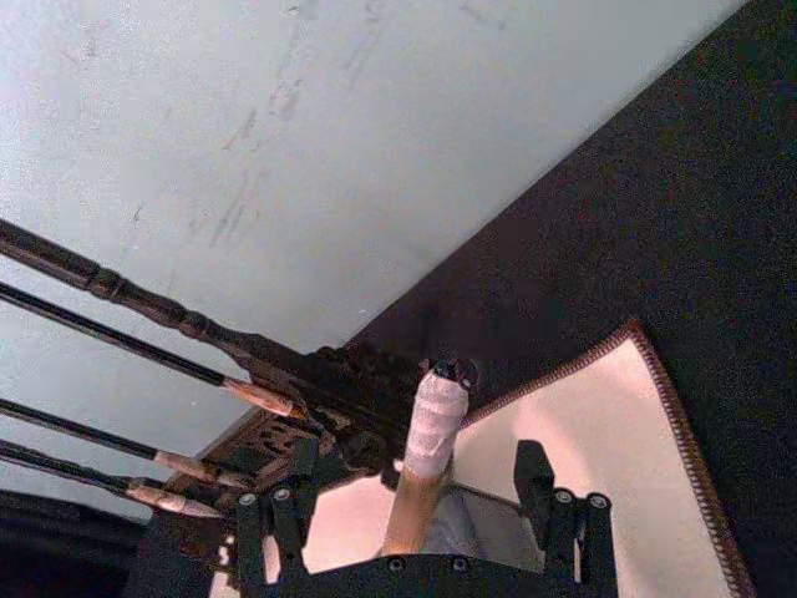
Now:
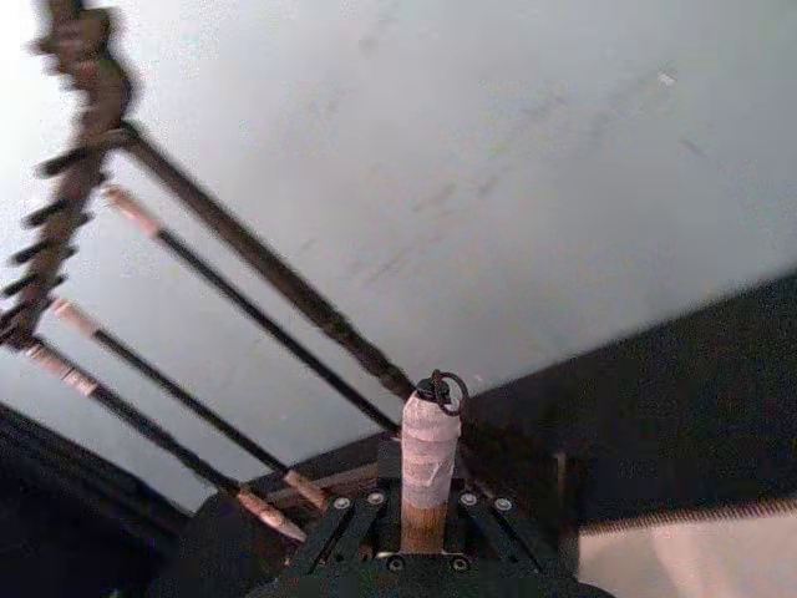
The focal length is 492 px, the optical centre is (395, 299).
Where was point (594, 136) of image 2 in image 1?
[373, 22]
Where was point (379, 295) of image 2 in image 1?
[231, 251]
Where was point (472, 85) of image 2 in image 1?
out of view
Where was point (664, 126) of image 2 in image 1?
out of view
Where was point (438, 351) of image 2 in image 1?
[313, 294]
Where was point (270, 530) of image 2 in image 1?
[175, 514]
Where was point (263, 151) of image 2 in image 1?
[40, 119]
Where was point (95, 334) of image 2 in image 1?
out of view
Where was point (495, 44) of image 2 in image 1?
out of view
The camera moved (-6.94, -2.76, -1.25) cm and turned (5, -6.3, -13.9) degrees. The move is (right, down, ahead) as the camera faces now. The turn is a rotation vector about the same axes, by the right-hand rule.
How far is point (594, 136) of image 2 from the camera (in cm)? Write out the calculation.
In image 1: (373, 22)
Lens distortion: small
With the camera's turn undone = (373, 22) rotated by (-5, 6.3, 13.9) degrees = (486, 83)
Shift in x = 486 − 594 = -108 px
Pixels from centre = 486 − 395 = 91 px
Depth = (focal length × move right − pixels from centre × move ahead) ÷ shift = (492 × (-6.94) − 91 × (-1.25)) ÷ (-108) = (-3414.48 − (-113.75)) ÷ (-108) = -3300.73 ÷ (-108) = 30.6 cm
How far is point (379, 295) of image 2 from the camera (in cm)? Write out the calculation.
In image 1: (231, 251)
Lens distortion: small
With the camera's turn undone = (231, 251) rotated by (-5, 6.3, 13.9) degrees = (300, 264)
Shift in x = 300 − 379 = -79 px
Pixels from centre = 300 − 395 = -95 px
Depth = (focal length × move right − pixels from centre × move ahead) ÷ shift = (492 × (-6.94) − (-95) × (-1.25)) ÷ (-79) = (-3414.48 − 118.75) ÷ (-79) = -3533.23 ÷ (-79) = 44.7 cm
